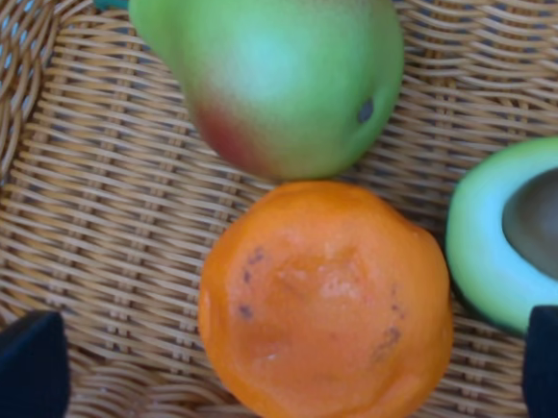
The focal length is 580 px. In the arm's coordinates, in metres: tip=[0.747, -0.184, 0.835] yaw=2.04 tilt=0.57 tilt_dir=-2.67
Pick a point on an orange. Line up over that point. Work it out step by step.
Orange: pixel (326, 297)
Where the gripper would land: (298, 332)
Error right in the picture ≈ 0.007 m
Error up in the picture ≈ 0.009 m
Picture right, in the arm's axes = (cos(yaw), sin(yaw)) = (cos(2.04), sin(2.04)) = (-0.452, 0.892)
Picture up, in the arm's axes = (-sin(yaw), cos(yaw)) = (-0.892, -0.452)
Move = error right · picture right + error up · picture up = 0.007 · (-0.452, 0.892) + 0.009 · (-0.892, -0.452) = (-0.011, 0.002) m
Target = tip + move = (0.747, -0.184) + (-0.011, 0.002) = (0.736, -0.182) m
Distance to move = √((-0.011)² + 0.002²) = 0.011 m
Lined up already (within 0.02 m)? 0.011 < 0.02, so yes
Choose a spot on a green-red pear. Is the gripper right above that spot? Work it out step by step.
Green-red pear: pixel (276, 63)
Where the gripper would land: (298, 332)
Error right in the picture ≈ -0.005 m
Error up in the picture ≈ 0.065 m
Picture right, in the arm's axes = (cos(yaw), sin(yaw)) = (cos(2.04), sin(2.04)) = (-0.452, 0.892)
Picture up, in the arm's axes = (-sin(yaw), cos(yaw)) = (-0.892, -0.452)
Move = error right · picture right + error up · picture up = -0.005 · (-0.452, 0.892) + 0.065 · (-0.892, -0.452) = (-0.056, -0.034) m
Target = tip + move = (0.747, -0.184) + (-0.056, -0.034) = (0.691, -0.218) m
Distance to move = √((-0.056)² + (-0.034)²) = 0.066 m
Lined up (within 0.02 m)? 0.066 ≥ 0.02, so no
